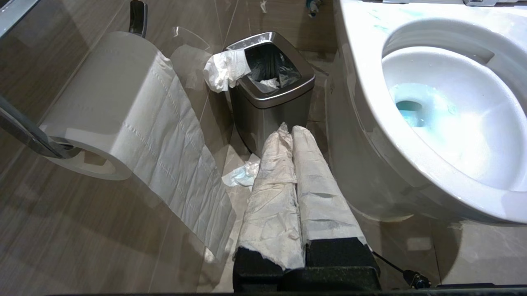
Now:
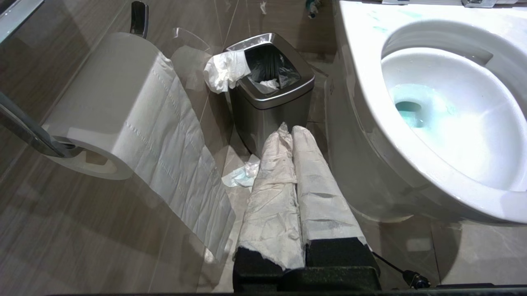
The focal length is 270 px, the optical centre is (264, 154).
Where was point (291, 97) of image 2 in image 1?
[291, 96]
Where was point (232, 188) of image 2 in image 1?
[232, 187]
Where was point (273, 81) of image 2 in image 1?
[273, 80]
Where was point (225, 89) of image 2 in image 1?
[225, 89]
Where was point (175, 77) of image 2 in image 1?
[174, 77]
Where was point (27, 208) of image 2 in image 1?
[26, 209]
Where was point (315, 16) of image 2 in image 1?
[315, 15]
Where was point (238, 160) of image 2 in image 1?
[238, 159]
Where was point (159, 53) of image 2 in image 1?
[158, 52]
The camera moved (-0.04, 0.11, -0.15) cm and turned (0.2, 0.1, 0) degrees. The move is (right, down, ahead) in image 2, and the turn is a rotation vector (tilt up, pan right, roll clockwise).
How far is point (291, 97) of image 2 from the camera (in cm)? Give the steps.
In image 1: (291, 96)
Lens distortion: small
Without the rotation = (291, 96) rotated by (-0.2, -0.1, 0) degrees = (291, 97)
Disparity in x = 291 - 291 = 0 px, too small to triangulate
Estimated depth: about 62.3 cm
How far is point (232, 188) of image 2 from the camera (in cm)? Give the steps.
In image 1: (232, 187)
Lens distortion: small
Without the rotation = (232, 187) rotated by (-0.2, -0.1, 0) degrees = (232, 188)
Disparity in x = 232 - 232 = 0 px, too small to triangulate
Estimated depth: about 82.2 cm
